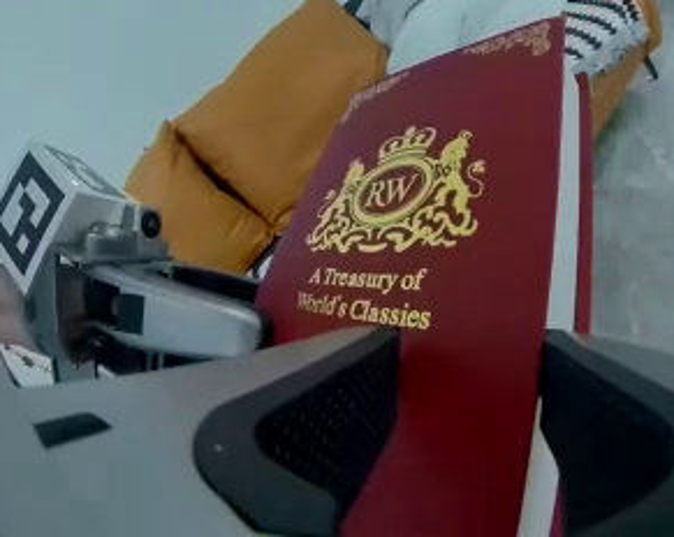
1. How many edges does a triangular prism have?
Nine edges
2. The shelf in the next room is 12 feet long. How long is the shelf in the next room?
The shelf in the next room is 12 feet long.
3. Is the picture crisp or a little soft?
It's a little soft, with fine details slightly blurred.
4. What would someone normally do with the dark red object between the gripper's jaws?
Read it
5. Which sits in front relative to the camera, the book at pixel (443, 271) or point (524, 383)?
Going with point (524, 383).
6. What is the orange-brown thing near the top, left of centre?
It looks like a pair of plump cushions.
